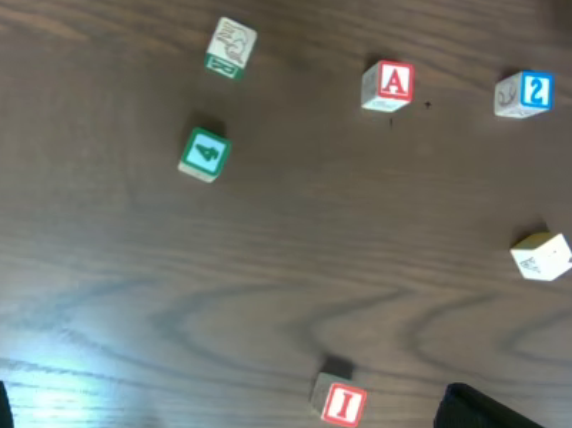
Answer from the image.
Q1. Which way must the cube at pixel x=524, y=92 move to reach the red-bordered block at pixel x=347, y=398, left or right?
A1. Left

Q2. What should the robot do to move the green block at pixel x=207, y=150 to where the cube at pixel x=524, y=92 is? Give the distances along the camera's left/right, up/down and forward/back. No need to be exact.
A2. 262mm right / 57mm up / 39mm forward

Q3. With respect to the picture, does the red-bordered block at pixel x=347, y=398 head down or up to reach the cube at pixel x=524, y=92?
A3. Up

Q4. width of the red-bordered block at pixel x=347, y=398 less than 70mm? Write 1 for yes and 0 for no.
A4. 1

